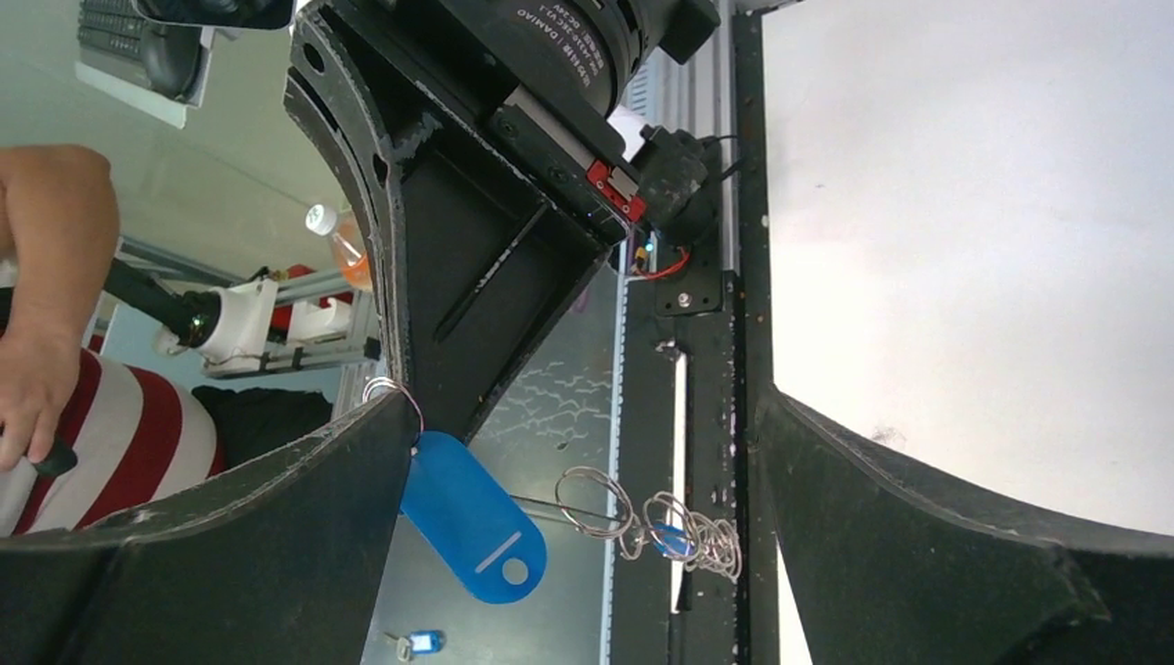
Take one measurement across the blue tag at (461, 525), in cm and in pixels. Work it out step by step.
Actual size ≈ 2.0 cm
Edge pixels: (436, 549), (503, 489)
Apparent size = √((503 − 436)² + (549 − 489)²) = 90 px
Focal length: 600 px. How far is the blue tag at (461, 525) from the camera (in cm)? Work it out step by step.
Depth = focal length × actual size / apparent size = 600 × 2.0 / 90 = 13.3 cm
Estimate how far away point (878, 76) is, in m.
0.572
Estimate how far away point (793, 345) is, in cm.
54.4
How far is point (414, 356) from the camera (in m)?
0.156
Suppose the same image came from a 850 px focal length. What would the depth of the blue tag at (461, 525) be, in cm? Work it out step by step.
Depth = focal length × actual size / apparent size = 850 × 2.0 / 90 = 18.9 cm
